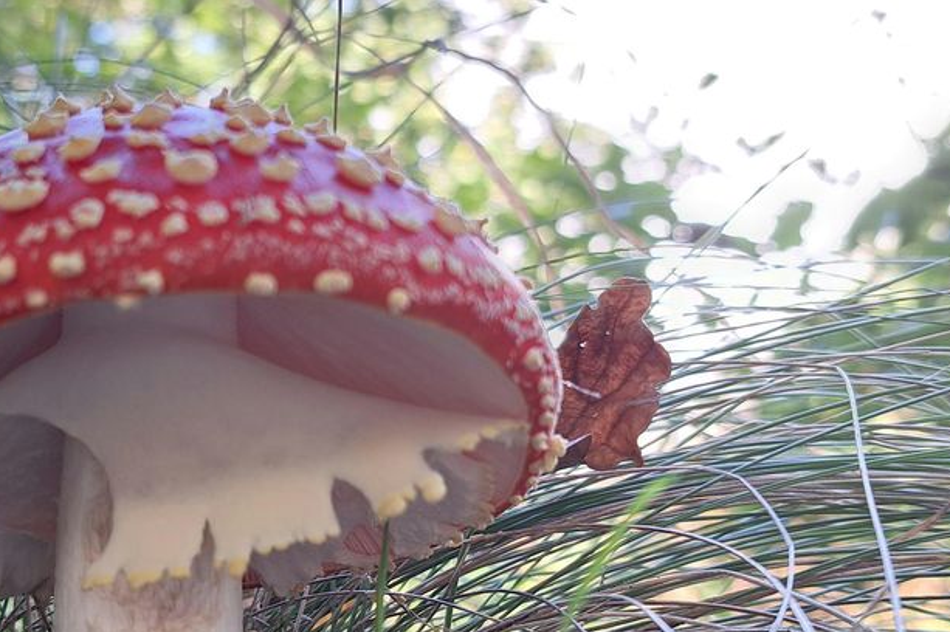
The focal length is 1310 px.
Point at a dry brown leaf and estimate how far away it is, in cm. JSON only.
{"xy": [609, 378], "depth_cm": 26.4}
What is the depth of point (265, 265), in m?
0.151
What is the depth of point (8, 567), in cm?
23.6
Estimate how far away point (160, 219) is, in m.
0.151
